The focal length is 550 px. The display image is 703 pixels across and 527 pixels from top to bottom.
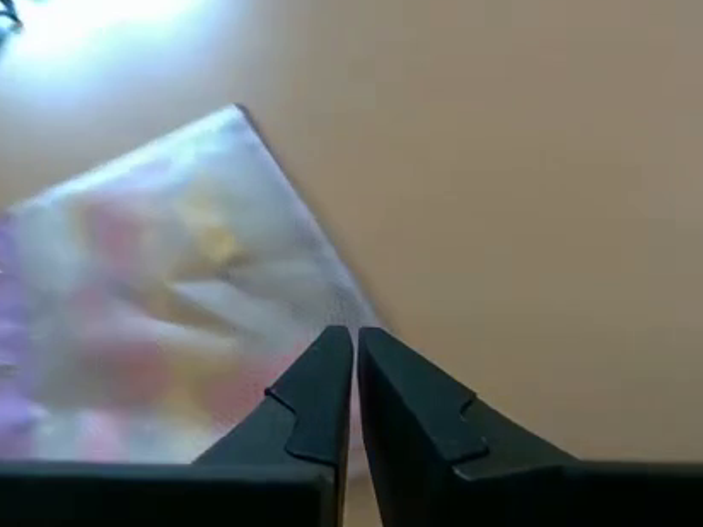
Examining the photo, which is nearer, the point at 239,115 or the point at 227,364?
the point at 227,364

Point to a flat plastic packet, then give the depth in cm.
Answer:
(157, 278), 37.5 cm

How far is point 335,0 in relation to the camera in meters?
0.54

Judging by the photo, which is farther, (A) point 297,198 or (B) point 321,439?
(A) point 297,198

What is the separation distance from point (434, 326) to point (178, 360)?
0.512 feet

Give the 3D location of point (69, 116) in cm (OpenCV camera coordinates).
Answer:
(-27.9, -14.5, 51.8)

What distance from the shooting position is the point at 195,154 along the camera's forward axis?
1.451 ft

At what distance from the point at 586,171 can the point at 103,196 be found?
1.191ft

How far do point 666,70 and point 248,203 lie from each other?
0.31m

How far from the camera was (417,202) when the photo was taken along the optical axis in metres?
0.38

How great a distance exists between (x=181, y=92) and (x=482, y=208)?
1.002 feet

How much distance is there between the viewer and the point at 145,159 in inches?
17.90

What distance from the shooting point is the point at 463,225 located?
36.5 centimetres

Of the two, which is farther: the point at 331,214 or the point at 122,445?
the point at 331,214

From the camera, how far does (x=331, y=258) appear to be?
1.169 ft

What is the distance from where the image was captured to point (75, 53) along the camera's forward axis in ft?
1.92

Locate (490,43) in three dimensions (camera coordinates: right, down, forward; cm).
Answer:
(11.2, -17.9, 45.9)

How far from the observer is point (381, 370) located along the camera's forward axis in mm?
85
